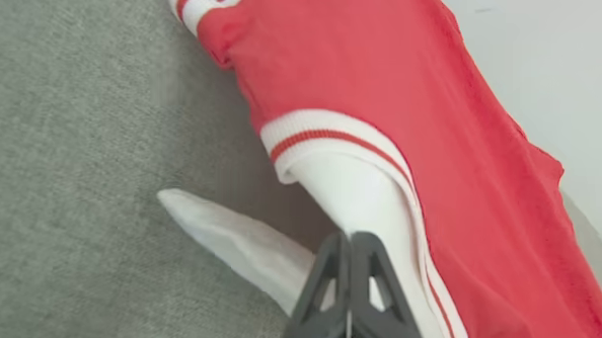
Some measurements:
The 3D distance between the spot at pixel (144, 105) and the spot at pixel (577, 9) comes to 0.538 m.
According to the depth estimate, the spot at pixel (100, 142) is 0.141 m from the camera.
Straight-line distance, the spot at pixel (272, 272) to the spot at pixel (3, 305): 0.067 m.
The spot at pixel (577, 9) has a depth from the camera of 0.528 m.
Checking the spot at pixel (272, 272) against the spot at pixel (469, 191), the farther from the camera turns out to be the spot at pixel (469, 191).
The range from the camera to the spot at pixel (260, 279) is 0.149 m.
